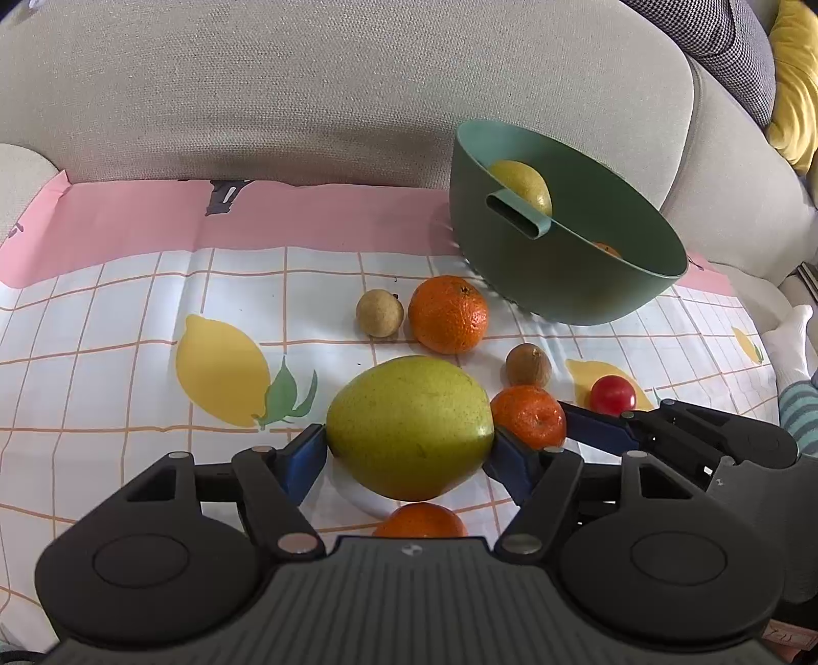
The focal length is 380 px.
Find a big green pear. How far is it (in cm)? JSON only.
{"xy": [409, 427], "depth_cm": 11.7}
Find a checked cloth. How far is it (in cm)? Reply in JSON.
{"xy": [128, 306], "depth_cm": 18.0}
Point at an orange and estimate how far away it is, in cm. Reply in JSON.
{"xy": [419, 518], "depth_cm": 13.3}
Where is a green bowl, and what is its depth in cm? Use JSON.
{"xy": [562, 286], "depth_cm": 19.8}
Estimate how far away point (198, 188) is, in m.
0.258
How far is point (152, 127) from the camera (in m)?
0.236
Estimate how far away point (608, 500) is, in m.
0.086
